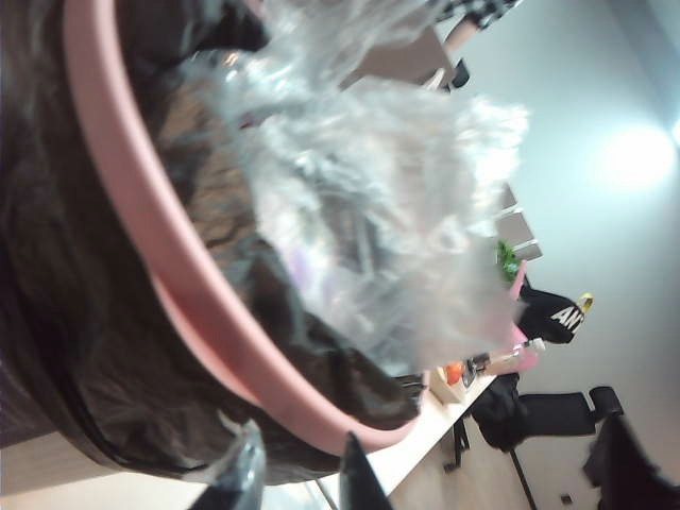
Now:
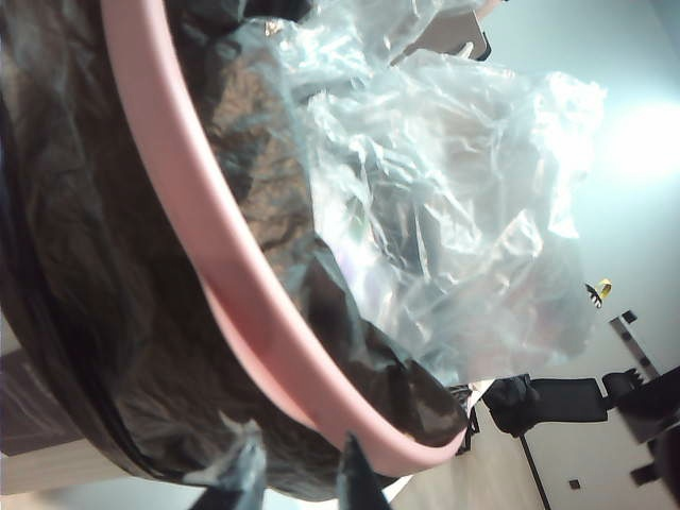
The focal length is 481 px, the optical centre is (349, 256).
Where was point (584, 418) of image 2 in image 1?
[573, 431]
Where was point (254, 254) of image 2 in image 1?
[198, 250]
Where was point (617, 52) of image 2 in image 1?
[593, 73]
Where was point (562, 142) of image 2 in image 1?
[485, 155]
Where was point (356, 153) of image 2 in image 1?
[303, 166]
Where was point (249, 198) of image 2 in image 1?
[194, 201]
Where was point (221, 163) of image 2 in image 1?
[169, 172]
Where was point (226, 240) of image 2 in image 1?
[171, 237]
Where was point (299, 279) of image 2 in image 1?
[243, 273]
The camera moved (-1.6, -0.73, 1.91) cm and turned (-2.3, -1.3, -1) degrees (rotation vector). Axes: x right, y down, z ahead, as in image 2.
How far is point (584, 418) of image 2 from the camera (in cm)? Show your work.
In image 1: (573, 431)
Lens distortion: small
With the camera's turn undone = (573, 431) rotated by (2.3, 1.3, 1) degrees = (580, 415)
Shift in x = 580 − 584 = -4 px, too small to triangulate
Estimated depth ≈ 310.1 cm
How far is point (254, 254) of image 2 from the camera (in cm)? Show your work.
In image 1: (198, 250)
Lens distortion: small
With the camera's turn undone = (198, 250) rotated by (2.3, 1.3, 1) degrees = (210, 228)
Shift in x = 210 − 254 = -44 px
Pixels from centre = 210 − 349 = -139 px
Depth = (focal length × move right − pixels from centre × move ahead) ÷ shift = (481 × (-1.6) − (-139) × 1.91) ÷ (-44) = (-769.6 − (-265.49)) ÷ (-44) = -504.11 ÷ (-44) = 11.5 cm
